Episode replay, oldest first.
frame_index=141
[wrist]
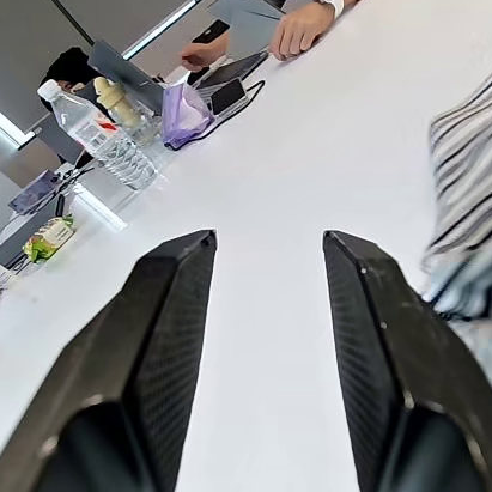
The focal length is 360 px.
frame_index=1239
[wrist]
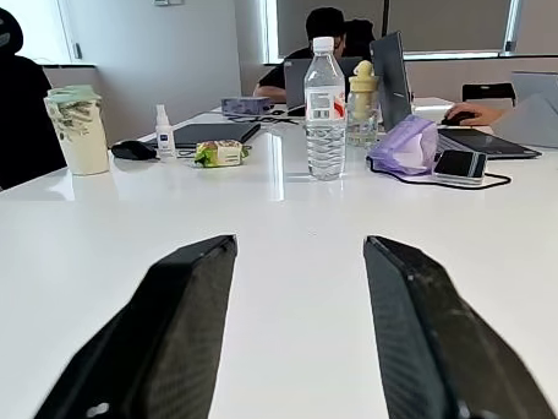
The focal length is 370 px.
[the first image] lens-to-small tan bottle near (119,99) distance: 83.6 centimeters
